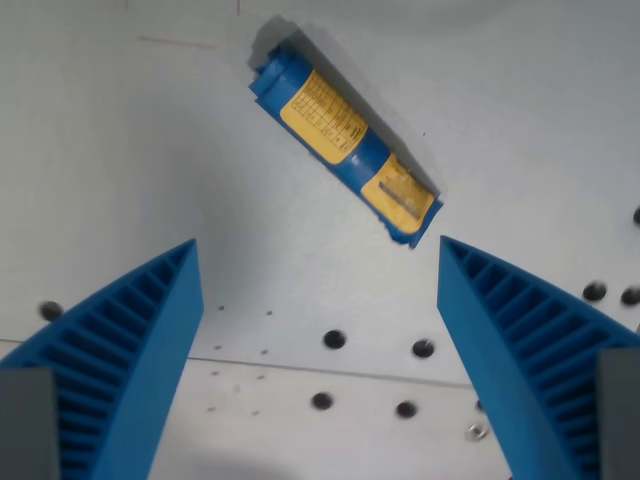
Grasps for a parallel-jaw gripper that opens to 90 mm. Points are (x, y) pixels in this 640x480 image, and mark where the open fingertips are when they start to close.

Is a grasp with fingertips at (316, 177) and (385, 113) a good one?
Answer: Yes

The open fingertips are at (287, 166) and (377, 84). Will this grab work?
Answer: Yes

